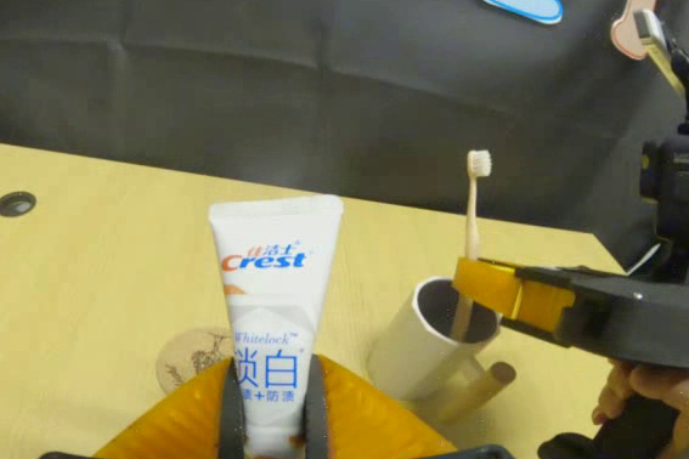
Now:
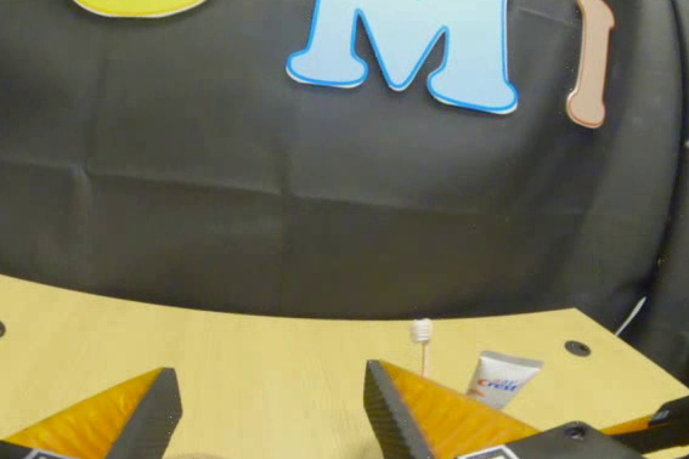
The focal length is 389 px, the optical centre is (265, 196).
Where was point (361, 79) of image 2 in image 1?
out of view
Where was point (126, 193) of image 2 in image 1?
[163, 67]
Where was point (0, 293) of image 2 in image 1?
[32, 167]
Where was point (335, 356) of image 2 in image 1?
[359, 232]
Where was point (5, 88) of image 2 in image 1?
out of view
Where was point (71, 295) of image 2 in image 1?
[104, 167]
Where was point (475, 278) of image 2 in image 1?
[501, 181]
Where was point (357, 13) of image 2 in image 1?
out of view
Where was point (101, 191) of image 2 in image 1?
[137, 65]
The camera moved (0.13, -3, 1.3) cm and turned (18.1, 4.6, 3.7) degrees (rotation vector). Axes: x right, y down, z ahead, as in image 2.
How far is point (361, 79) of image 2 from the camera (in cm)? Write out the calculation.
Match in image 1: out of view, so can't triangulate
Depth by eye ≈ 62.2 cm
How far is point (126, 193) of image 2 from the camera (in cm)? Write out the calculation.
Match in image 1: (163, 67)
Lens distortion: too large to triangulate
Depth by eye ≈ 63.3 cm
